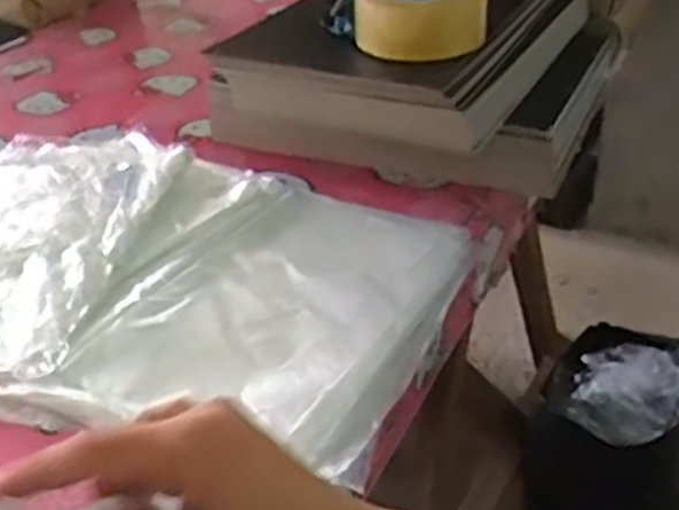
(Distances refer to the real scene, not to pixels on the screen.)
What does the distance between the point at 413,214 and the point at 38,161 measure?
0.40 meters

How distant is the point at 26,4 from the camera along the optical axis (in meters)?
1.31

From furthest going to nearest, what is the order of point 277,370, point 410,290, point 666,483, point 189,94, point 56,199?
point 666,483 → point 189,94 → point 56,199 → point 410,290 → point 277,370

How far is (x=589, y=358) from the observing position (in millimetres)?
1372

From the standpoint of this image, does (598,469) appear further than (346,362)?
Yes

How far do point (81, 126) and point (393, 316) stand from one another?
20.28 inches

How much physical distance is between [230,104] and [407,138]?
19.8 centimetres

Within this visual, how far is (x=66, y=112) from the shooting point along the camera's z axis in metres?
1.04

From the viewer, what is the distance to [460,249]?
2.471 feet

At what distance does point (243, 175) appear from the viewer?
83.5 centimetres

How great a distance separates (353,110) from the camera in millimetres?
792

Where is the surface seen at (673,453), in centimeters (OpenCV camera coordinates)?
(48.4, 28.7, 128.2)

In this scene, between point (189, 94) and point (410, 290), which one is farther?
point (189, 94)

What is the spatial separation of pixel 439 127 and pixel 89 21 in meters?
0.84

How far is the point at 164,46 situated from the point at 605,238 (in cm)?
134.2

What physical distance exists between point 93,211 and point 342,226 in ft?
0.75

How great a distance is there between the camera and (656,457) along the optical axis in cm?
128.4

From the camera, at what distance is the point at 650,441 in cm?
128.9

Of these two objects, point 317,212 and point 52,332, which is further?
point 317,212

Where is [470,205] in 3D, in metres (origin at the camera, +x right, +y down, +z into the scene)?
(0.118, -0.045, 0.785)

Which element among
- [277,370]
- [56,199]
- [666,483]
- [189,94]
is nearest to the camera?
[277,370]

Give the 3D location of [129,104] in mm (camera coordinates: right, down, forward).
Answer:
(-258, -185, 1038)

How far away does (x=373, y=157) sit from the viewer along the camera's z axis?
0.85 m
